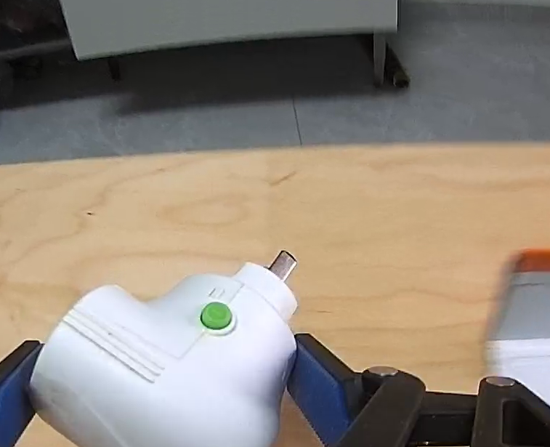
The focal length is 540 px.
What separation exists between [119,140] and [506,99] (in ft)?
2.732

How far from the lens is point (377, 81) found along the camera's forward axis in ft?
3.710

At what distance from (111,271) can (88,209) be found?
0.174ft

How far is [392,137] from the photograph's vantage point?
100.1cm

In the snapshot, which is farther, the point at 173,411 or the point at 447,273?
the point at 447,273

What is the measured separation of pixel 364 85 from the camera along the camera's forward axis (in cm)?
114.6

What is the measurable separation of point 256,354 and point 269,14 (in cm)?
87.2

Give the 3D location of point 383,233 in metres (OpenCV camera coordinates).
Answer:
(0.053, 0.005, 0.260)

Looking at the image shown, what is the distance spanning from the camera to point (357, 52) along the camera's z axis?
1.258 metres

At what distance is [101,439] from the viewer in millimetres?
102

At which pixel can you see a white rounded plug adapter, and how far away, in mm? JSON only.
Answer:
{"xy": [168, 394], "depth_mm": 102}

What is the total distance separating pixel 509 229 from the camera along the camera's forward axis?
25.8 cm

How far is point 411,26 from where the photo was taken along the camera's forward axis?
4.460 ft

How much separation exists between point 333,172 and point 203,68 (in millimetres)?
1010

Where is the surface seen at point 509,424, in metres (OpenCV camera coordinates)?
(0.043, 0.035, 0.086)

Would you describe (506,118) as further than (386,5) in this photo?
Yes

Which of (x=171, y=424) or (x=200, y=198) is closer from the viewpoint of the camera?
(x=171, y=424)

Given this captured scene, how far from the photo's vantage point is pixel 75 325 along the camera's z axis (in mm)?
105
